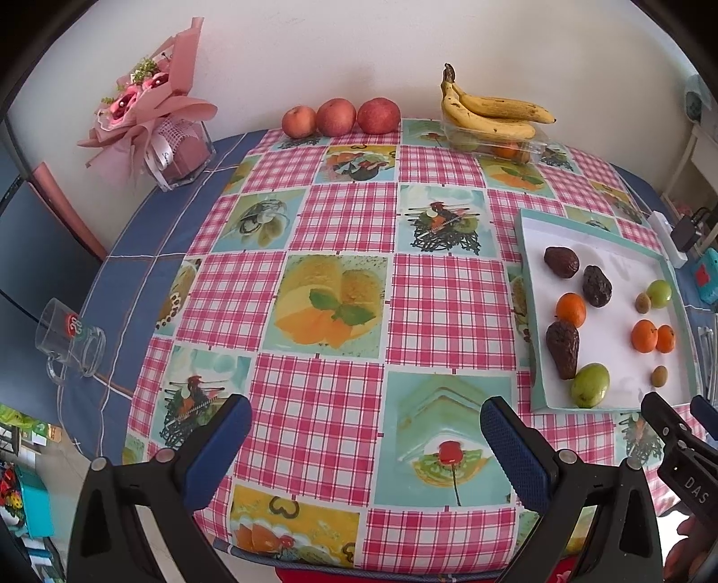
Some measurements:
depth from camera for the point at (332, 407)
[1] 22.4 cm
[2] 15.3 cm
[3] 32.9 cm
[1]

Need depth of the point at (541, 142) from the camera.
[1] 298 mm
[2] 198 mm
[1]

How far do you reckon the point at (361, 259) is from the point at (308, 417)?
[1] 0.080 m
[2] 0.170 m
[2]

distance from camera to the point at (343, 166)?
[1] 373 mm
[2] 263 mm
[1]

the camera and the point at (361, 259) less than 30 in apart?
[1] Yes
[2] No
[1]

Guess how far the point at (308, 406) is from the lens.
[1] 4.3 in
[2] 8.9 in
[2]

